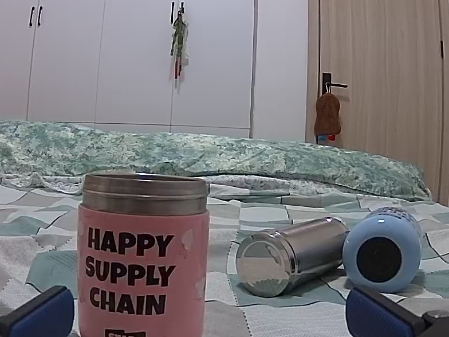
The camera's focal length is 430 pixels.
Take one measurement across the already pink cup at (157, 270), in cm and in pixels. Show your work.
True span ~ 7.6 cm
Endpoints: (78, 266), (205, 273)
Span in pixels = sqrt((205 - 78)**2 + (273 - 266)**2) = 127 px
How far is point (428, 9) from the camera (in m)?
2.243
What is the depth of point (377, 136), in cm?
231.0
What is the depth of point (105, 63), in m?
2.297
